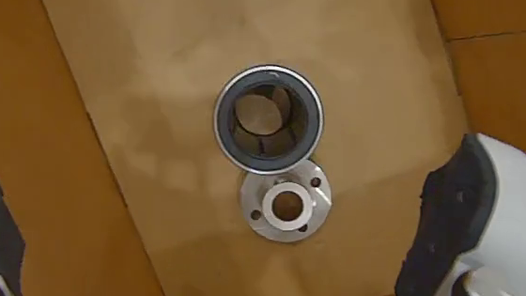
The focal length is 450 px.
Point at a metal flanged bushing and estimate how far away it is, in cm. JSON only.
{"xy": [270, 117], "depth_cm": 27.0}
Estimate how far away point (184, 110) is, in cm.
27.5
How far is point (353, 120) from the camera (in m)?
0.271
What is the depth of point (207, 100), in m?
0.273
